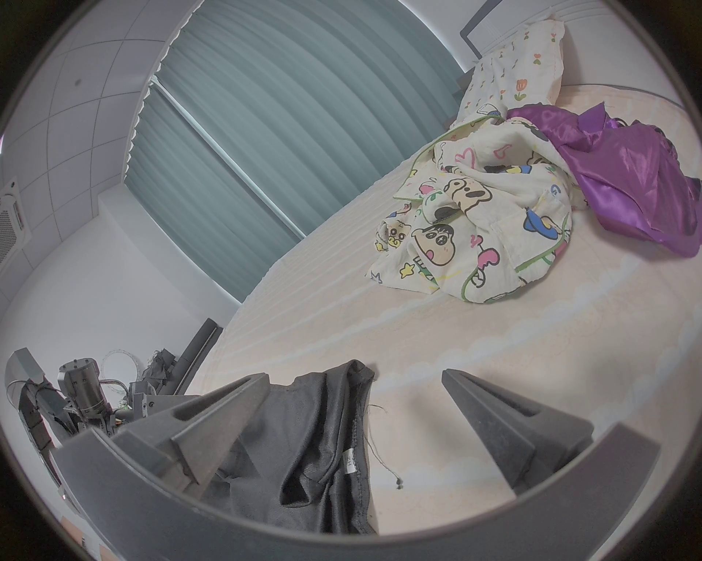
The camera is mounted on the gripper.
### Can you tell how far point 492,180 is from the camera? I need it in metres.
0.123

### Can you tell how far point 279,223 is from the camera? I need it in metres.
1.651

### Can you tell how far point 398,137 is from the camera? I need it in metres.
1.116

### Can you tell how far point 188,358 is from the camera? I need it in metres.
1.640

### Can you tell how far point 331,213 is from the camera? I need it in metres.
1.537

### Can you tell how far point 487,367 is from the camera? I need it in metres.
0.107

